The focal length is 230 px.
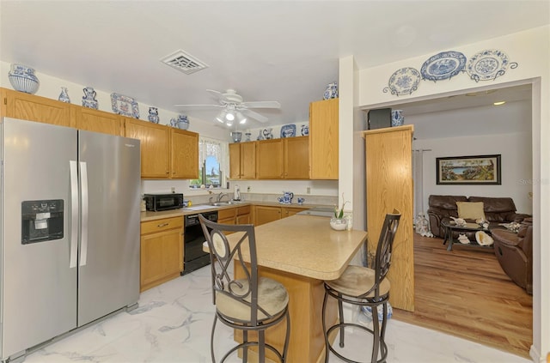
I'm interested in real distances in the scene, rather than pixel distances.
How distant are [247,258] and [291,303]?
20.5 inches

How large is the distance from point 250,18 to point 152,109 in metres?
2.49

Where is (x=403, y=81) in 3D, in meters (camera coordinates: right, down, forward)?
(1.25, -0.97, 2.21)

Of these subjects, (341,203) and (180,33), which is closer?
(180,33)

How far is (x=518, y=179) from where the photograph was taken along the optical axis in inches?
208

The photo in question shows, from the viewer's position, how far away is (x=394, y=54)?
6.93ft

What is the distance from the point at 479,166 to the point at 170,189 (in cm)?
717

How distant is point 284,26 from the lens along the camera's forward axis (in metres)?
1.72

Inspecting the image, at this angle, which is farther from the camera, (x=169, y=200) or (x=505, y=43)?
(x=169, y=200)

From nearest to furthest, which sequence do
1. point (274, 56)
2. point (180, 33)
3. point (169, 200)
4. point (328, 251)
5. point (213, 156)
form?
point (328, 251)
point (180, 33)
point (274, 56)
point (169, 200)
point (213, 156)

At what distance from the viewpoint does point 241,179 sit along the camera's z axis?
493 centimetres

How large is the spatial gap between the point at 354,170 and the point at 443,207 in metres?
4.86

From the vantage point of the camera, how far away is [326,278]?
3.57ft

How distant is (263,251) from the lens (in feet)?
4.60

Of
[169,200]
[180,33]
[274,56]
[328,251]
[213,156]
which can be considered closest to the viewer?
[328,251]

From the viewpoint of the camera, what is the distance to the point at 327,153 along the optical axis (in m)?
2.33

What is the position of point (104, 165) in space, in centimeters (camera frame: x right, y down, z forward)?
(-164, -16, 217)

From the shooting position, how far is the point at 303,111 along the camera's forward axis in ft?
12.6

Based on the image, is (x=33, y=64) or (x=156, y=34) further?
(x=33, y=64)

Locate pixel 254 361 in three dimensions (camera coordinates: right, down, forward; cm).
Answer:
(-15, 132, 166)

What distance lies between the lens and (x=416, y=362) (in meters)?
1.70

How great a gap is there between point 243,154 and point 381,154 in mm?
3014

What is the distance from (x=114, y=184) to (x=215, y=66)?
1.57 m
